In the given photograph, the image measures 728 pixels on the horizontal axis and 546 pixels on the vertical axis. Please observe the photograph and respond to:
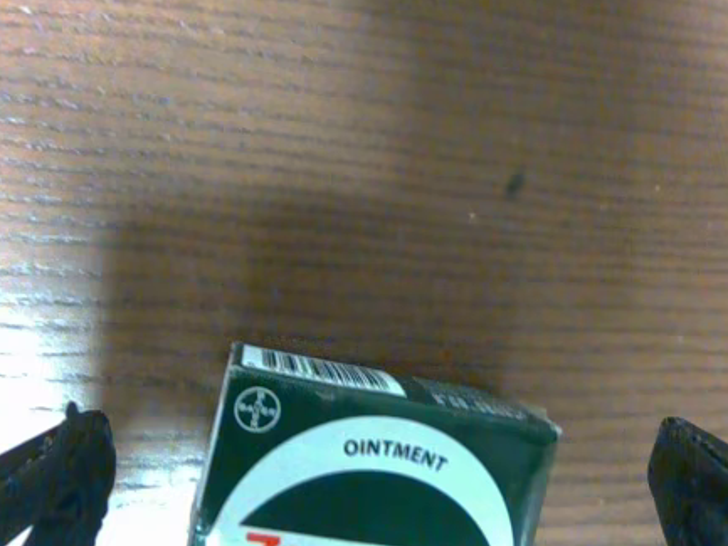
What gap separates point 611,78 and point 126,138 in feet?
0.364

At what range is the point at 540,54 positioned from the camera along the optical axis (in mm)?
125

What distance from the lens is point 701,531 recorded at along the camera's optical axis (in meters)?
0.082

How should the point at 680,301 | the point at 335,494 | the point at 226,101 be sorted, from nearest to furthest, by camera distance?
the point at 335,494 → the point at 226,101 → the point at 680,301

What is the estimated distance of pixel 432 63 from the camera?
121 millimetres

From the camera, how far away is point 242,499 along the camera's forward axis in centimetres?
9.1

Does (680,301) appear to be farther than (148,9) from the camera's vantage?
Yes

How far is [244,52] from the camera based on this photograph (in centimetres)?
11.4

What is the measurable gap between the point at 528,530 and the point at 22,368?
0.336 feet

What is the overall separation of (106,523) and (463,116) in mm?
116

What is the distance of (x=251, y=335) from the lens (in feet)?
0.385

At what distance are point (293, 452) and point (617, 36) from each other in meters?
0.120

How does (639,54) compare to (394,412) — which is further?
(639,54)

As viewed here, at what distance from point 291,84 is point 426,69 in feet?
0.099

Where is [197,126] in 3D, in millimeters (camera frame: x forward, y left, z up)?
(113, 34, 30)

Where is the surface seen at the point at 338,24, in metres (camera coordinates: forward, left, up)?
(0.117, 0.005, 0.054)

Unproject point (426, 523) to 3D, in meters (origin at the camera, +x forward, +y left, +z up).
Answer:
(0.096, -0.011, -0.044)

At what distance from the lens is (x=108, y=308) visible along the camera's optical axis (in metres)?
0.112

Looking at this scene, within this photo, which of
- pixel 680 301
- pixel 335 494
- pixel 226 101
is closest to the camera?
pixel 335 494

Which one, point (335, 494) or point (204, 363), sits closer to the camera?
point (335, 494)

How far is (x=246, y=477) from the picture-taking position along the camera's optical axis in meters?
0.091

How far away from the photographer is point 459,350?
0.126 meters

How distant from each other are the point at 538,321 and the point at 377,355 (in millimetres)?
40
